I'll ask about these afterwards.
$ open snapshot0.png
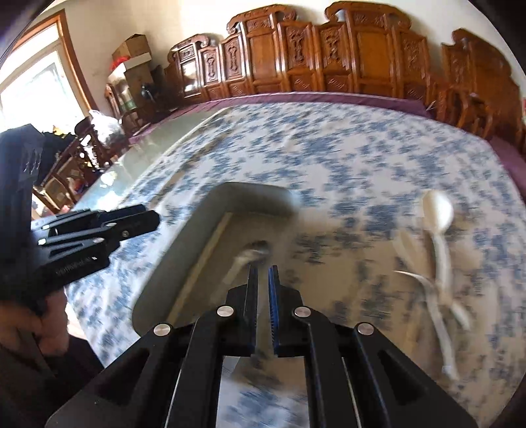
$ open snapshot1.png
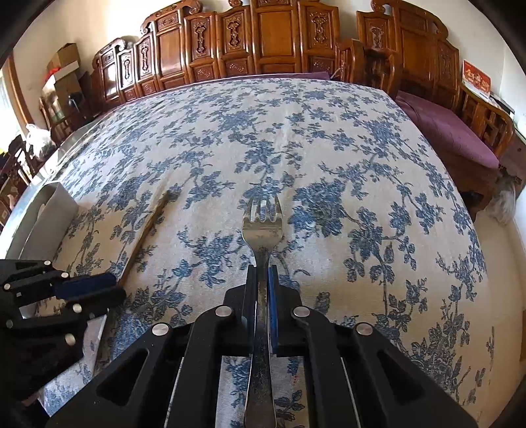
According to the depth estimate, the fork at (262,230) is 129 millimeters from the camera.
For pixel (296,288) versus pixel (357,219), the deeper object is pixel (357,219).
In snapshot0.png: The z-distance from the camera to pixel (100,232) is 105 millimeters.
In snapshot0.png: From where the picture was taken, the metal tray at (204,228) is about 253 millimeters away.
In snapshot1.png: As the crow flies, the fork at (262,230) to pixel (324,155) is 138 millimeters.
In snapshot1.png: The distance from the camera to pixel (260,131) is 261 millimeters.
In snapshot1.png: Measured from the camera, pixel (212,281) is 140 millimeters away.
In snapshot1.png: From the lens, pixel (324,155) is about 215 millimeters away.
